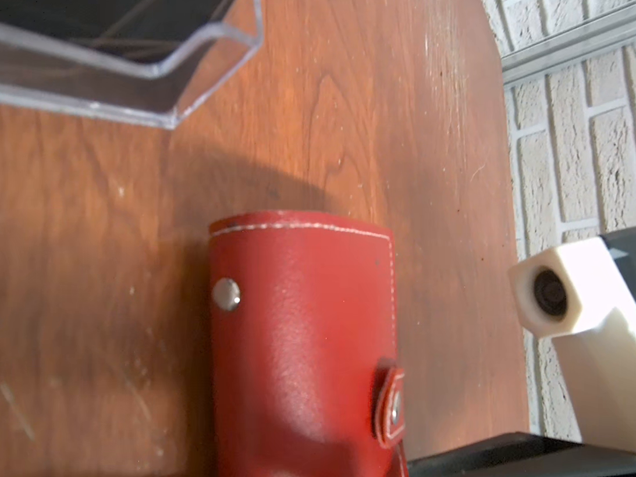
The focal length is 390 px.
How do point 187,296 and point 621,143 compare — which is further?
point 621,143

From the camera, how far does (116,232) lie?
8.2 cm

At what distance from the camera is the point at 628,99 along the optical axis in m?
0.565

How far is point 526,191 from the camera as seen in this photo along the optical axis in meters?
0.608

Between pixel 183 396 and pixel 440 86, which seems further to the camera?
pixel 440 86

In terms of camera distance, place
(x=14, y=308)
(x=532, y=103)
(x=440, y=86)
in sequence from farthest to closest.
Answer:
1. (x=532, y=103)
2. (x=440, y=86)
3. (x=14, y=308)

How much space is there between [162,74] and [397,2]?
0.724 feet

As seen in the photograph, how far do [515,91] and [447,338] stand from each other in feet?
1.727

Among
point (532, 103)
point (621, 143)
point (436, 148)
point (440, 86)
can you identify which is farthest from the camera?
point (532, 103)

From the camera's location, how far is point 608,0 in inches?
22.15

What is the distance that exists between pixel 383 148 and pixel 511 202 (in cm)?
41.6

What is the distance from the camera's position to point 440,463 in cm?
14.0

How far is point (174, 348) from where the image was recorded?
0.088 meters

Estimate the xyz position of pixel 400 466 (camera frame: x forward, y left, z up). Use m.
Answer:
(0.107, -0.024, -0.062)

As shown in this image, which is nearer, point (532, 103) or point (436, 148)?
point (436, 148)

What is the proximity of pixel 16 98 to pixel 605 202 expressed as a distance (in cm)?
65.0

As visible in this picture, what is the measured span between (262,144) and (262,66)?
0.082 feet

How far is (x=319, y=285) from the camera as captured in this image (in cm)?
8.7

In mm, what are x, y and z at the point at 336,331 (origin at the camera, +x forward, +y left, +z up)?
(88, -4, -20)

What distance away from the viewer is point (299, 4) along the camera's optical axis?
160 mm

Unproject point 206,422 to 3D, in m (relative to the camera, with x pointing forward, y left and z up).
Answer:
(0.091, 0.028, -0.043)

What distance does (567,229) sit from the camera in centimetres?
56.6

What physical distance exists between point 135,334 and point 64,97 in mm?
45
